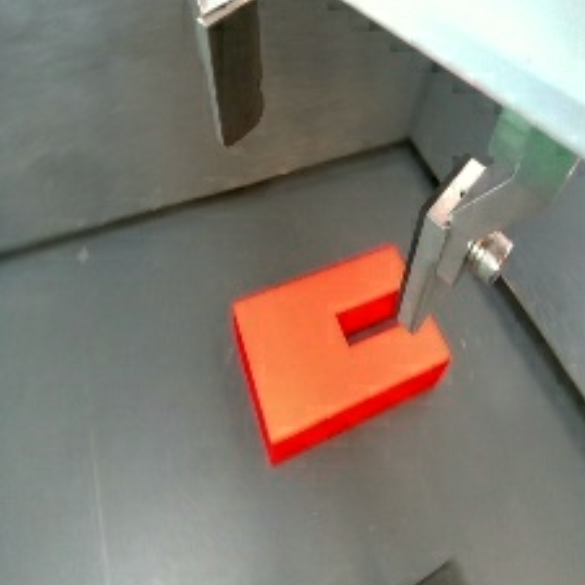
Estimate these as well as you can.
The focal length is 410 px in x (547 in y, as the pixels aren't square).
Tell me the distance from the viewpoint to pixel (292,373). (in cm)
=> Roughly 20.1cm
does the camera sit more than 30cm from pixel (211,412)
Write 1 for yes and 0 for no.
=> 0
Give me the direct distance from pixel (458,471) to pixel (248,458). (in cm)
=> Roughly 10.8cm
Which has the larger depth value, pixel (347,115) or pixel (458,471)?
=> Pixel (347,115)
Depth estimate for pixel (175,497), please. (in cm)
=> Roughly 19.4cm
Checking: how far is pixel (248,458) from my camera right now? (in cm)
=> Roughly 20.4cm
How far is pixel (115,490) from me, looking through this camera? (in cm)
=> Roughly 19.3cm
